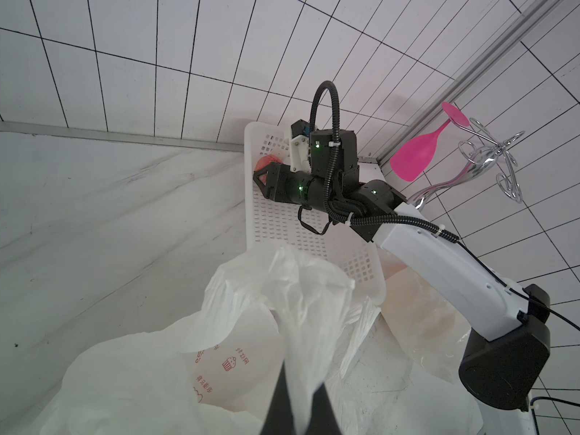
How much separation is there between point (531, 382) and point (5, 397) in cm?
56.1

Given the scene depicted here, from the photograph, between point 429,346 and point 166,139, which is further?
point 166,139

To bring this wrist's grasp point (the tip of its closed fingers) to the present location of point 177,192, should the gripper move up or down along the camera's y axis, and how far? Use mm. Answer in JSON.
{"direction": "up", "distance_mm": 95}

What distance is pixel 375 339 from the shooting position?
51.6 cm

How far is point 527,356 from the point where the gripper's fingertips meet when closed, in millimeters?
311

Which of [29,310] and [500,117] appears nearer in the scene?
[29,310]

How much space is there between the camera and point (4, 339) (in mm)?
277

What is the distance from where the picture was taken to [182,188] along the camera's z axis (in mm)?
463

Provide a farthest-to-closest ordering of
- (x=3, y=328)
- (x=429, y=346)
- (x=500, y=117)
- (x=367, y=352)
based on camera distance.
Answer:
(x=500, y=117), (x=367, y=352), (x=429, y=346), (x=3, y=328)

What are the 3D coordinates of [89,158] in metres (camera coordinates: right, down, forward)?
(-0.333, -0.091, 0.407)

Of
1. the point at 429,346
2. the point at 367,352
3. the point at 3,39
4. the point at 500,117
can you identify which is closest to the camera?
the point at 3,39

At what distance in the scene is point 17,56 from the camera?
34.1cm

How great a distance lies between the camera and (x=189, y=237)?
427 millimetres

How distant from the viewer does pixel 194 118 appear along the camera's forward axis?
50.5cm

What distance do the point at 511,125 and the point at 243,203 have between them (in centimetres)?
65.8

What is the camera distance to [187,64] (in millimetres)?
417

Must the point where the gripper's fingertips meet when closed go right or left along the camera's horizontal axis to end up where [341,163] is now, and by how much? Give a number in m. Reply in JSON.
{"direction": "right", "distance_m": 0.073}

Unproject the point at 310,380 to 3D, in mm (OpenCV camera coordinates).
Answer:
(6, 47, 74)

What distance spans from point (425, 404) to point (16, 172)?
2.646ft

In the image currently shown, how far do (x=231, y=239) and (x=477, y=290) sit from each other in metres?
0.379

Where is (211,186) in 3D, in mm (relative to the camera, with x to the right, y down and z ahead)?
(-158, -60, 497)

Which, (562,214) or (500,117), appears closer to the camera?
(562,214)

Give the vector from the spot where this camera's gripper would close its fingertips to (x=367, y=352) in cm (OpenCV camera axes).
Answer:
(15.6, 20.4, 39.7)

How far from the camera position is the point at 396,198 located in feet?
1.172

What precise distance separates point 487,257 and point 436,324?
321 mm

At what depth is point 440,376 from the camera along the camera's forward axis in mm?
441

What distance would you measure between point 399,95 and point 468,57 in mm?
172
